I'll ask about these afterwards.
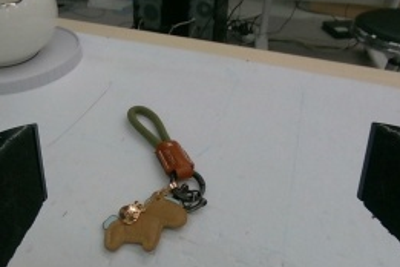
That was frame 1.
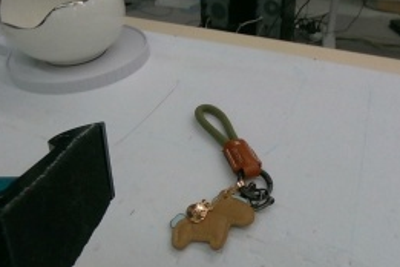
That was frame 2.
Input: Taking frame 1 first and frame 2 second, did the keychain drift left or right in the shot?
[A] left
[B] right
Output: [B] right
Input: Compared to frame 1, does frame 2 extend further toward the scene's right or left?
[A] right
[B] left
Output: [B] left
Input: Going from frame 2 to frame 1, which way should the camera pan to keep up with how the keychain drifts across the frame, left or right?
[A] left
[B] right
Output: [A] left
